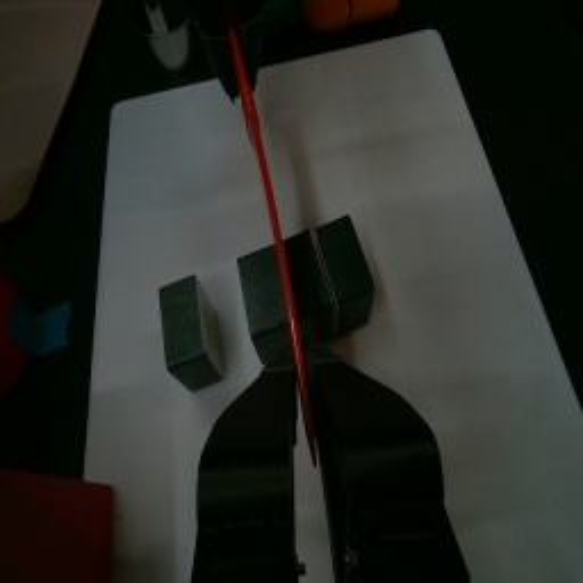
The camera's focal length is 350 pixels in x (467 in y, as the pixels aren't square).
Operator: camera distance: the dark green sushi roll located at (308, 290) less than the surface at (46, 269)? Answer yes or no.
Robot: yes
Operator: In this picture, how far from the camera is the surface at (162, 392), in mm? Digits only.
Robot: 181
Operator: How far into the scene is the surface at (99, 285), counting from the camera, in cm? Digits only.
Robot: 20.3
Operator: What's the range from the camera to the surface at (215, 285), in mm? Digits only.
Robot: 196
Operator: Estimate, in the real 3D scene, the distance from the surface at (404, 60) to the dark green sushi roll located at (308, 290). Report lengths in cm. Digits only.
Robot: 15.6
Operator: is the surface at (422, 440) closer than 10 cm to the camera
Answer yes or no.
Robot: yes
